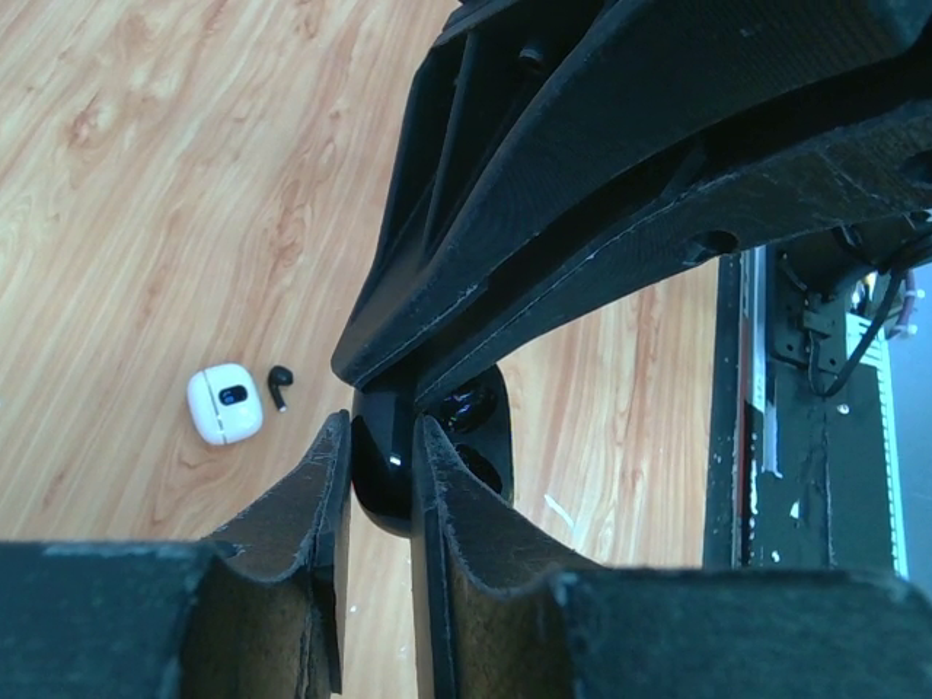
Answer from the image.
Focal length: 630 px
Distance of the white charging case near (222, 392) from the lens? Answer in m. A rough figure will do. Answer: The camera is 0.42m from the white charging case near (222, 392).
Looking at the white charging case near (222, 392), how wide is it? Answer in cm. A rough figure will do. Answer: Around 4cm, I'd say.
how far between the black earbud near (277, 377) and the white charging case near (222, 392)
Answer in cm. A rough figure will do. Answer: I get 4cm.
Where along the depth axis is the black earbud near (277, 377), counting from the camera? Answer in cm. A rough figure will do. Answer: Roughly 45cm from the viewpoint.
